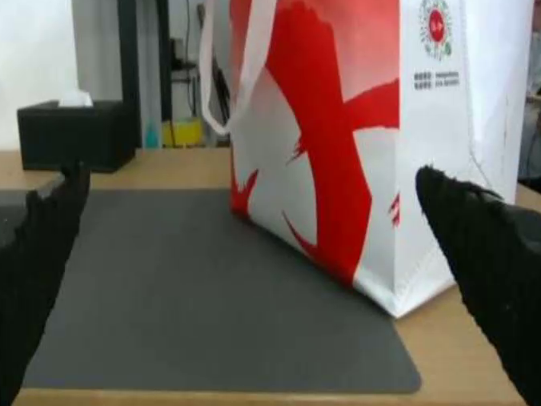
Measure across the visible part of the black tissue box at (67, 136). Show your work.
Actual size: about 22.7 cm
Endpoints: (19, 136), (135, 136)
Apparent size = 135 - 19 = 116 px
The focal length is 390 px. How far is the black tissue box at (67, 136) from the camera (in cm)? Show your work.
Depth = focal length * actual size / apparent size = 390 * 22.7 / 116 = 76.3 cm
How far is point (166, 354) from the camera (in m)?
0.332
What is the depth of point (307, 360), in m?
0.323
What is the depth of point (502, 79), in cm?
37.5
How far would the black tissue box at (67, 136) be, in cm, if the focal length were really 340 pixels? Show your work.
Depth = focal length * actual size / apparent size = 340 * 22.7 / 116 = 66.5 cm
